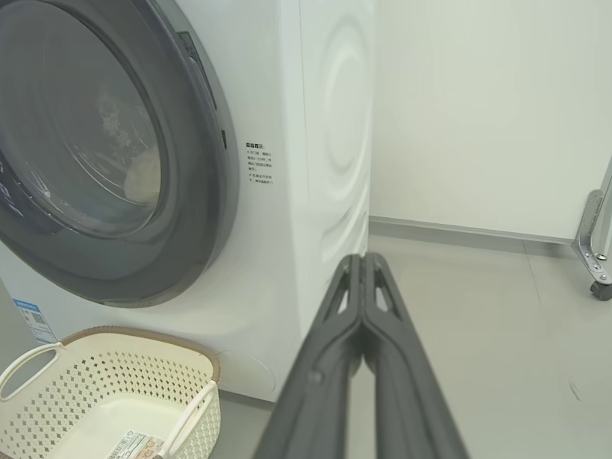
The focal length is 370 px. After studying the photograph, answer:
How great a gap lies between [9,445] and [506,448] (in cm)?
71.9

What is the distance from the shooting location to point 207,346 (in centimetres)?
62.1

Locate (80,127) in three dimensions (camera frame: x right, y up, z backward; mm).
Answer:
(-316, 145, -571)

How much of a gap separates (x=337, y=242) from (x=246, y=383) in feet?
0.899

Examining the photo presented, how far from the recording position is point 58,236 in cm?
58.2

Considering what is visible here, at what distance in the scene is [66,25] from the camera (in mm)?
453

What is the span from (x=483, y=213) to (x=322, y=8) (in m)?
0.809

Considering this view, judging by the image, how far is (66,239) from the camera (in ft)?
1.901

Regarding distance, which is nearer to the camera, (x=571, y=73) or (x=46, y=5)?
(x=46, y=5)

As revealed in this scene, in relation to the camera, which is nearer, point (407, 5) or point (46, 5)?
point (46, 5)

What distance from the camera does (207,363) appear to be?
0.598 metres

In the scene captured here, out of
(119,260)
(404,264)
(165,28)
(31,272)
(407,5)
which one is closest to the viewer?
(165,28)

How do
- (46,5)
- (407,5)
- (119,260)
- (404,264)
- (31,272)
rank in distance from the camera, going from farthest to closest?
(404,264) > (407,5) > (31,272) > (119,260) > (46,5)

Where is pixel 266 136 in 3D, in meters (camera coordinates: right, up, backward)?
(-0.040, 0.099, -0.403)

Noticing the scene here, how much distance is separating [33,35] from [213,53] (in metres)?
0.267

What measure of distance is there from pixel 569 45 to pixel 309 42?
75.1 cm

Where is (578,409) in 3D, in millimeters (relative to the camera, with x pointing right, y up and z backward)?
(481, -323, -592)

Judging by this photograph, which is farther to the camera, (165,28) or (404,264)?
(404,264)

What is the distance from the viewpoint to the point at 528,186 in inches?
36.98

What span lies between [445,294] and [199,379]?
1.917 ft

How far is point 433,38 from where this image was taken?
2.796ft

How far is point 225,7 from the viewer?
355 mm

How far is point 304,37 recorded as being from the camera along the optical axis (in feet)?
1.252
